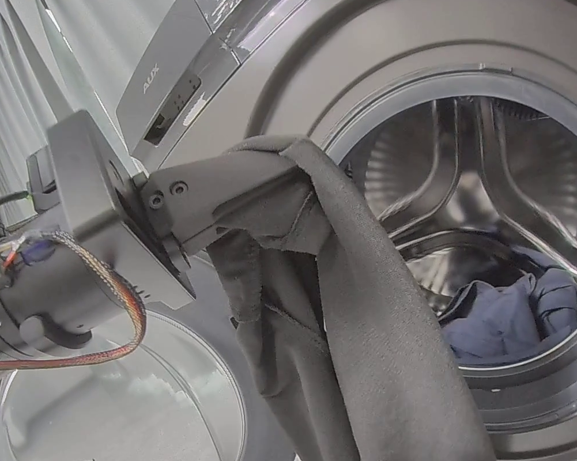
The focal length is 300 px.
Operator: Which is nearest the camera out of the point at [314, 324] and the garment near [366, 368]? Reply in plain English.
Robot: The garment near [366, 368] is closest.
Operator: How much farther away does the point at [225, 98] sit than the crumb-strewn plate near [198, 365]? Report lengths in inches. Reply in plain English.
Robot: I'd need a view that shows the crumb-strewn plate, and this one doesn't.
